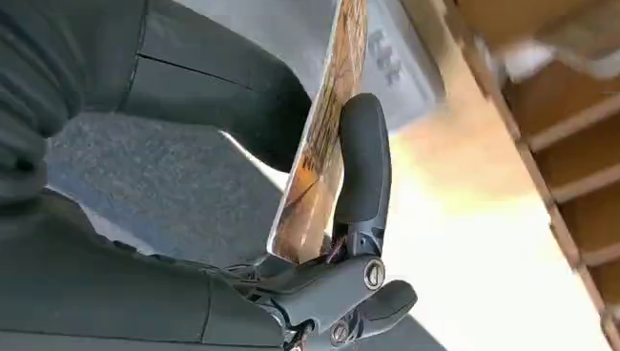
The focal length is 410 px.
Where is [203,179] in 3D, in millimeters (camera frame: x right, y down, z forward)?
(-338, 14, 1344)

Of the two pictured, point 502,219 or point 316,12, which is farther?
point 502,219

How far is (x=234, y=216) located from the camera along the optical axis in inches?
57.46

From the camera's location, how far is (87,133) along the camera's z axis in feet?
4.071

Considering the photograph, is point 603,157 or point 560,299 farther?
point 560,299

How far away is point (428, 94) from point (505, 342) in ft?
1.042

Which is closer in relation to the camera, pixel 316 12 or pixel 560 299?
pixel 316 12

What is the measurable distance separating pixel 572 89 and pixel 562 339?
348mm

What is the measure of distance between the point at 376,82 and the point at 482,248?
0.180 metres

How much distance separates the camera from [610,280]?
0.151m

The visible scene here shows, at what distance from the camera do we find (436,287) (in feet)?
1.084

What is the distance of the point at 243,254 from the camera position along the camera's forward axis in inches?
62.82

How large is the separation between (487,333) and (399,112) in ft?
0.944

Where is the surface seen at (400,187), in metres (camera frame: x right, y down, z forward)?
(0.058, 0.008, 0.260)

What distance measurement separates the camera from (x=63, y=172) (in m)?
1.350

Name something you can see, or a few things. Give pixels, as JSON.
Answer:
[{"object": "card", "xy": [325, 134]}]

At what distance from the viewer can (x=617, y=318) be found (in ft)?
0.516

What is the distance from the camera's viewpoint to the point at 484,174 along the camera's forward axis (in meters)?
0.250
